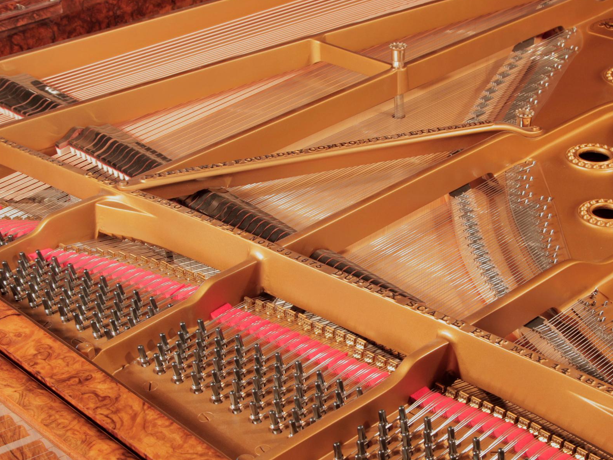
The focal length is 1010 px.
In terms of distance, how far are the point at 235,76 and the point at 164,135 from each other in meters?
0.31

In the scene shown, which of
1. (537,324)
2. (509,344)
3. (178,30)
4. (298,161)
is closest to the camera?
(509,344)

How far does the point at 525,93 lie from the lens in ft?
10.7

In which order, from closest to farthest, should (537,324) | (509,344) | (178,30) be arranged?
(509,344)
(537,324)
(178,30)

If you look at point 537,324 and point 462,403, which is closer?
point 462,403

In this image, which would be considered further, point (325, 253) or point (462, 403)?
point (325, 253)

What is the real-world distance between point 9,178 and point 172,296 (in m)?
0.81

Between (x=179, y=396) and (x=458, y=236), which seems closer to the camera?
(x=179, y=396)

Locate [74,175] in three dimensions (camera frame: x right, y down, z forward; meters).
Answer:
(-0.56, -0.13, 2.45)

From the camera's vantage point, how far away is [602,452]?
1.75 m

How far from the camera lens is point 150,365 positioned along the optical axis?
1.96m

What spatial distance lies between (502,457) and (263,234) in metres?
0.95

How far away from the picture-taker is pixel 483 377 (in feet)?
6.12

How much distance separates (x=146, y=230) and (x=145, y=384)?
1.81 ft

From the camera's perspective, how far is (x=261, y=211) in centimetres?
262

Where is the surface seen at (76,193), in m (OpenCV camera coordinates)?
(-0.56, -0.09, 2.48)

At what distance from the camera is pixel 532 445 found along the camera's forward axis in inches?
70.0

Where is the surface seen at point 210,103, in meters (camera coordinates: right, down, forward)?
(-0.30, -0.40, 3.19)

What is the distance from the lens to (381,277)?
7.85 feet

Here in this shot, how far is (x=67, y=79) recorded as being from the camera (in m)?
3.21

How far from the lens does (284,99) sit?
3.23 m

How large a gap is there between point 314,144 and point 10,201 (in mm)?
881

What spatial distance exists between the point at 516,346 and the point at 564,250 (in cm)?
77
